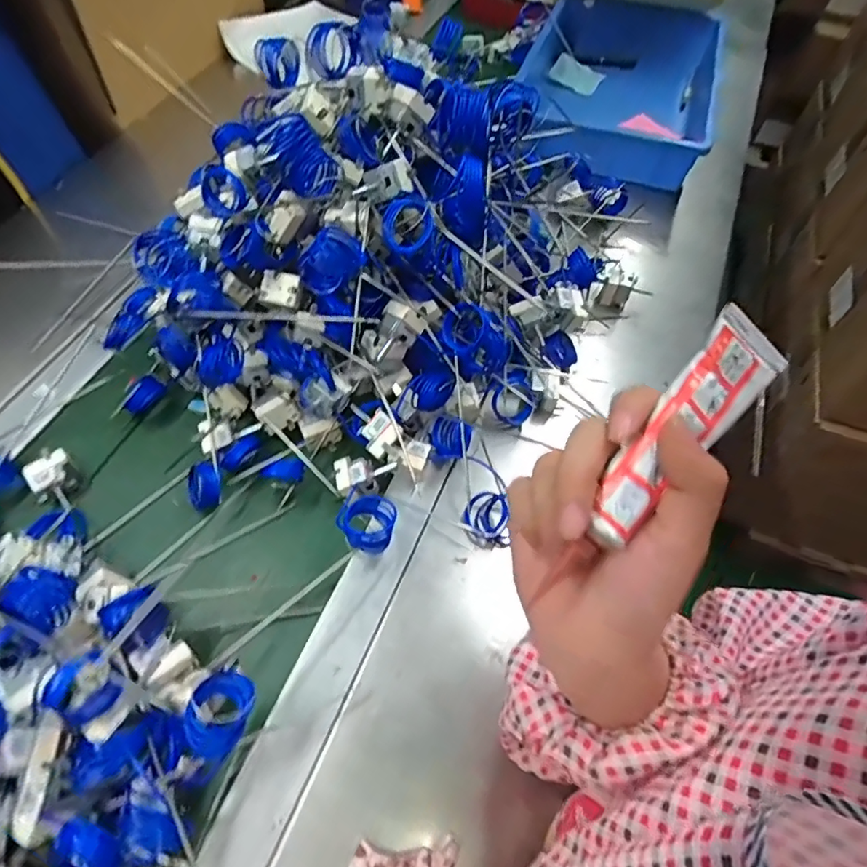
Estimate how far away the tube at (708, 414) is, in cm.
22.2
